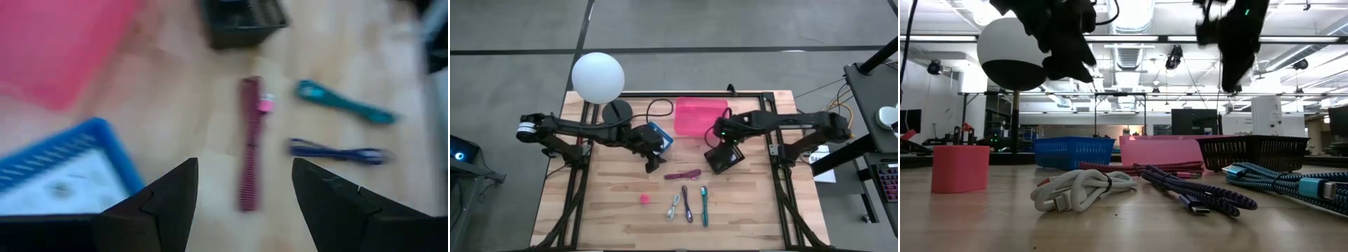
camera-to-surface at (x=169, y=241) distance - 2.7 inches
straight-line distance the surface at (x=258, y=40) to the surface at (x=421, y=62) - 13.2 inches
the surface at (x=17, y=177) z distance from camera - 6.9 inches
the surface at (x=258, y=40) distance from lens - 12.4 inches
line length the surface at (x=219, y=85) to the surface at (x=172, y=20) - 4.5 inches
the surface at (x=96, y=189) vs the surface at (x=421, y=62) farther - The surface at (x=421, y=62)
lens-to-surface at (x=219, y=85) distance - 11.6 inches
